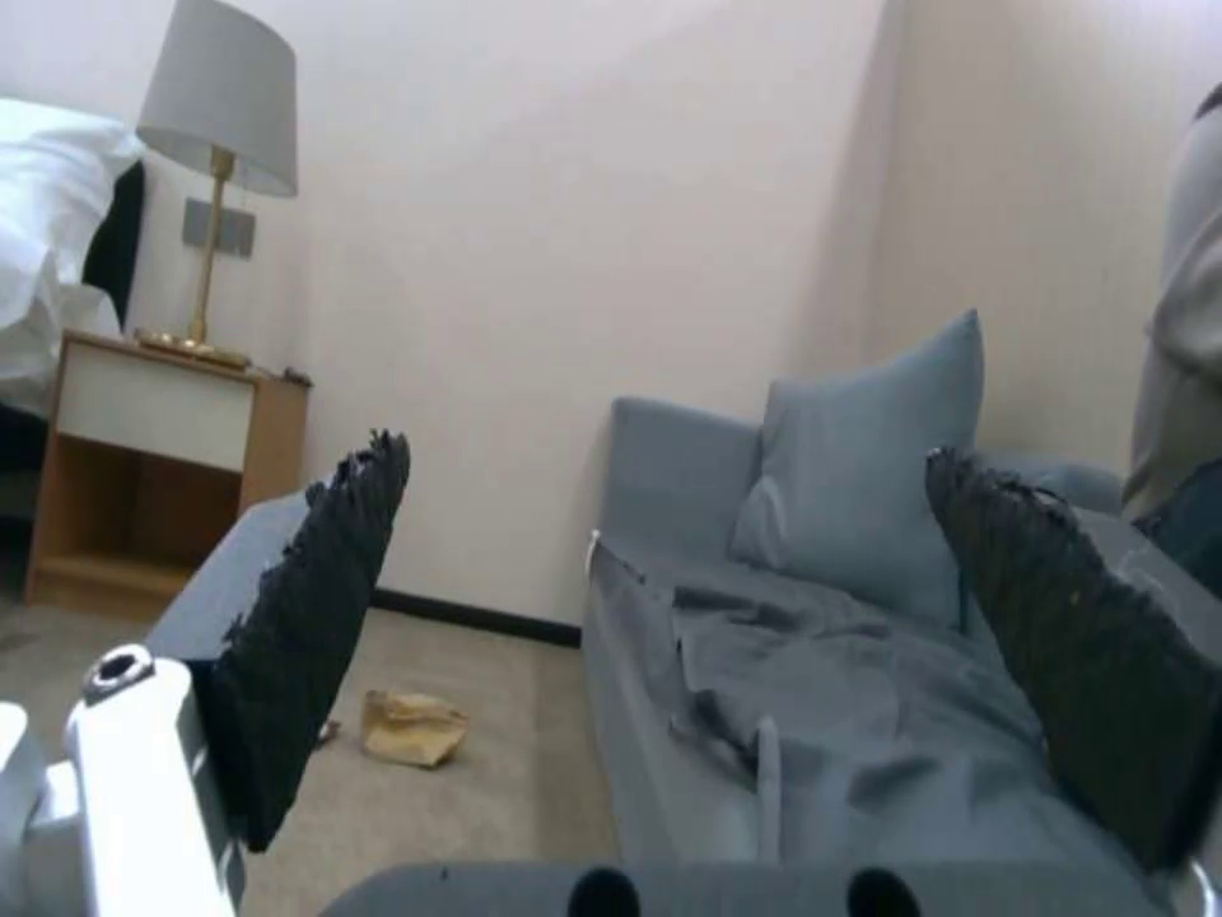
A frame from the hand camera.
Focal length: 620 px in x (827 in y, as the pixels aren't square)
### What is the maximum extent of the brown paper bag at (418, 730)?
172 millimeters

